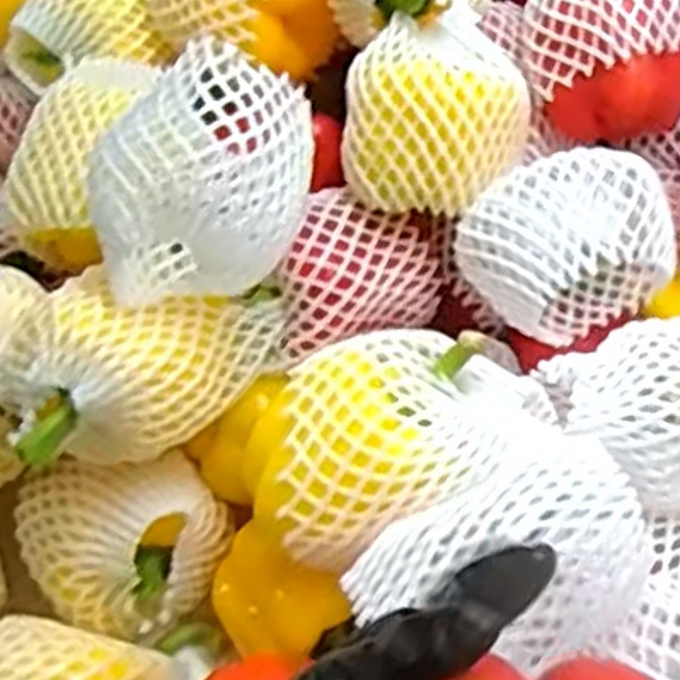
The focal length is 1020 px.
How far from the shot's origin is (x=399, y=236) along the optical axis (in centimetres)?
55.8

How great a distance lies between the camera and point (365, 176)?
53.6 cm

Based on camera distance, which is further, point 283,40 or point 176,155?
point 283,40

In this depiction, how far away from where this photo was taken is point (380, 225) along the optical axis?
0.55 m

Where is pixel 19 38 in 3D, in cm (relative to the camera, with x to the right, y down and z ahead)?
(-18.1, -17.4, 60.3)

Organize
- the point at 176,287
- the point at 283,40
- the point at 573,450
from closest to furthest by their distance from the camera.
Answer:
the point at 573,450 < the point at 176,287 < the point at 283,40

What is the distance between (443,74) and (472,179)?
0.187ft

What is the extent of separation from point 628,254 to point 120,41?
0.32 metres

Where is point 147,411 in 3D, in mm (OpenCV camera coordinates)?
(-83, 30, 488)

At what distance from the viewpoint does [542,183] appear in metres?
0.50

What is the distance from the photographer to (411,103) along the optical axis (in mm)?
511

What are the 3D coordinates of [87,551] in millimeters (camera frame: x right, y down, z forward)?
(-114, 95, 524)

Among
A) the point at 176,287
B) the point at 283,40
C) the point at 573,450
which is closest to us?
the point at 573,450

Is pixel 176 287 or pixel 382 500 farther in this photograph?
pixel 176 287

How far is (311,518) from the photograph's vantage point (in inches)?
18.79

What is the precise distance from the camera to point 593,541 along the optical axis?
1.325 feet

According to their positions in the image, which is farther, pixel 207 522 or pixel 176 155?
pixel 207 522

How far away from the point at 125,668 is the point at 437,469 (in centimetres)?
15.8

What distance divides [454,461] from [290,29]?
27.3 centimetres

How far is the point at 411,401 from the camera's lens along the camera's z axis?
475 mm

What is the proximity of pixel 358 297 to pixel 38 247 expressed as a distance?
0.601 ft

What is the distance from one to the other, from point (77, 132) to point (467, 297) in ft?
0.74

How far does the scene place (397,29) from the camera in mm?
528
